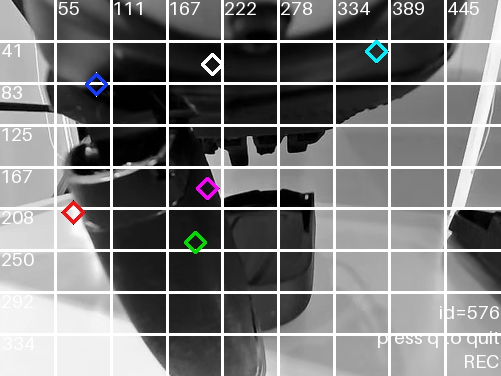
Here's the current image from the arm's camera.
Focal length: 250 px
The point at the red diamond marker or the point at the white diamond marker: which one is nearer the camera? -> point at the white diamond marker
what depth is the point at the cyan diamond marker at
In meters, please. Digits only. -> 0.049
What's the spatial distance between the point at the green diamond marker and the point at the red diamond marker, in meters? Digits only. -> 0.489
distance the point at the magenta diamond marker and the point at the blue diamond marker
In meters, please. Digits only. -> 0.033
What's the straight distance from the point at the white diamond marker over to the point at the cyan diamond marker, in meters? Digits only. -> 0.031
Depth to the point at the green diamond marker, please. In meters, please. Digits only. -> 0.060
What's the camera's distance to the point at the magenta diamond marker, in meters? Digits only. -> 0.064
